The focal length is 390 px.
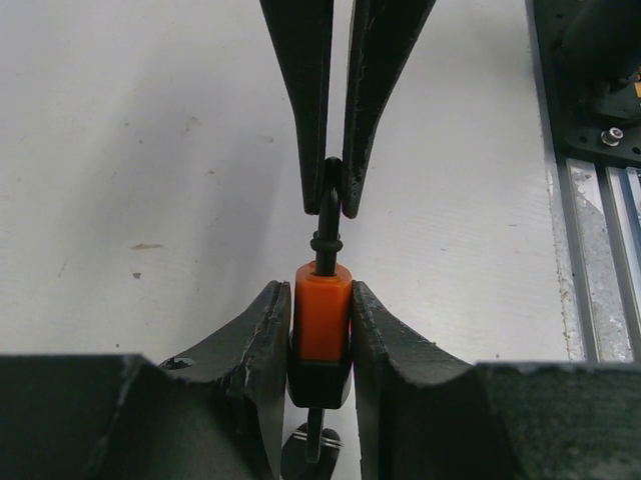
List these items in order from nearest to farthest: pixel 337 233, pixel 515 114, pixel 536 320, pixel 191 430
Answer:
pixel 191 430
pixel 337 233
pixel 536 320
pixel 515 114

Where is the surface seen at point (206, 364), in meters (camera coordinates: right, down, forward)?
(-0.021, 0.022, 0.073)

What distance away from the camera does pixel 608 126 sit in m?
0.28

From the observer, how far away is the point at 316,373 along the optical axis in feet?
0.41

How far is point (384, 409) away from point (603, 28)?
1.093 feet

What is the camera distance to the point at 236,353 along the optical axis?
0.266ft

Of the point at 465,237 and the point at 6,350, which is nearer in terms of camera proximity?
the point at 6,350

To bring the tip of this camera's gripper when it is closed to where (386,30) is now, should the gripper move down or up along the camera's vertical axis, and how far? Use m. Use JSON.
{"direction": "up", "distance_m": 0.065}

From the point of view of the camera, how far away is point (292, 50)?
0.297ft

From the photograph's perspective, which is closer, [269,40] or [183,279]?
[183,279]

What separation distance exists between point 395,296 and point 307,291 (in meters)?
0.10

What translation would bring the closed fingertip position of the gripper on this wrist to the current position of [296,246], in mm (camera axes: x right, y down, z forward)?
(-13, -17, 68)

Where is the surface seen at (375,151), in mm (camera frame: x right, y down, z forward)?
(35, -60, 253)

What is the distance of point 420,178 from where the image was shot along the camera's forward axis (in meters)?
0.25

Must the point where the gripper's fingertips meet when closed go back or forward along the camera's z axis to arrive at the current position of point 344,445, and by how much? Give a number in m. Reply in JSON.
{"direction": "forward", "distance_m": 0.028}

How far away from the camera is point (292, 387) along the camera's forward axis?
0.410 feet

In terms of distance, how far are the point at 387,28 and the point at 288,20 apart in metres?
0.02

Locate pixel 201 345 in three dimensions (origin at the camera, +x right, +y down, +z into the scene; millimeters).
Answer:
(-26, 22, 86)

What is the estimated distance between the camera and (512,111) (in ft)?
0.94

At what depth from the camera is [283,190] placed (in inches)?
9.12

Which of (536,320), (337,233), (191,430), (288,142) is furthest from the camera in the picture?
(288,142)

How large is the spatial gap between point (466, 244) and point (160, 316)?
17.2 centimetres

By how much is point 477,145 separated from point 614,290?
123 mm

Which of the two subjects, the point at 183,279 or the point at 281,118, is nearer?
the point at 183,279

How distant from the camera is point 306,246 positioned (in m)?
0.22

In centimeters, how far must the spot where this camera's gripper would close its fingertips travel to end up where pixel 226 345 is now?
6.7

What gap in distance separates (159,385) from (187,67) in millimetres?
272
